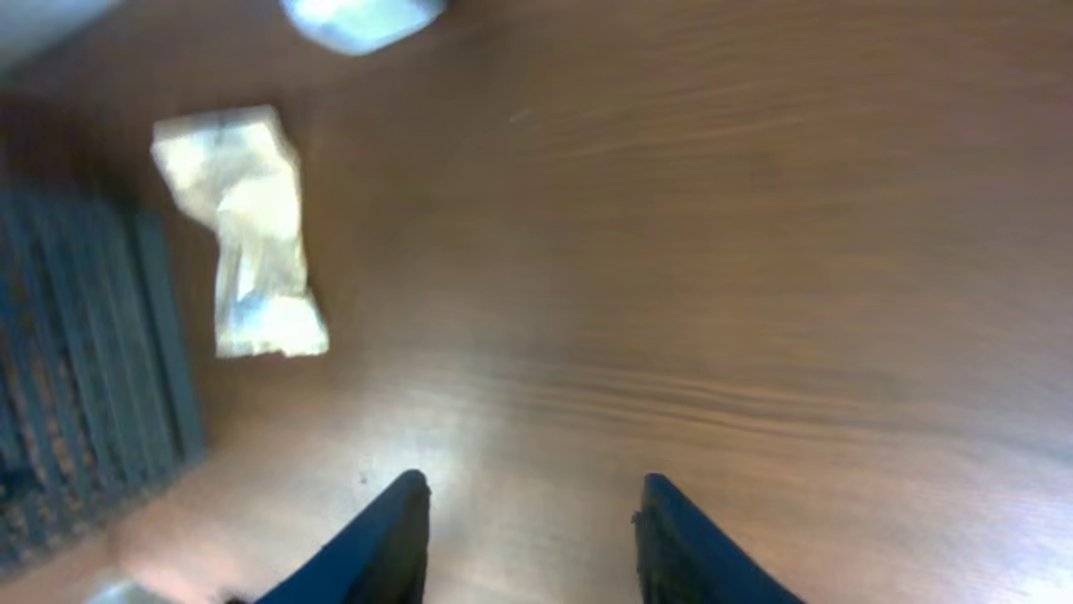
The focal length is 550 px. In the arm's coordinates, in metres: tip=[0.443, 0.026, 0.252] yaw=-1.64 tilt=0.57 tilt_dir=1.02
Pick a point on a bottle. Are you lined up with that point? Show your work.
Bottle: at (356, 26)
Where the gripper would land: (752, 292)
Offset right in the image ≈ -0.272 m
Offset up in the image ≈ 0.176 m
Image right, in the arm's axes = (cos(yaw), sin(yaw)) = (cos(-1.64), sin(-1.64)) = (-0.069, -0.998)
Image up, in the arm's axes = (-sin(yaw), cos(yaw)) = (0.998, -0.069)
Move = offset right × image right + offset up × image up = -0.272 × (-0.069, -0.998) + 0.176 × (0.998, -0.069) = (0.194, 0.259) m
Target = tip + move = (0.443, 0.026) + (0.194, 0.259) = (0.637, 0.285) m
Distance to move = √(0.194² + 0.259²) = 0.324 m
Lined up (within 0.02 m)? 0.324 ≥ 0.02, so no
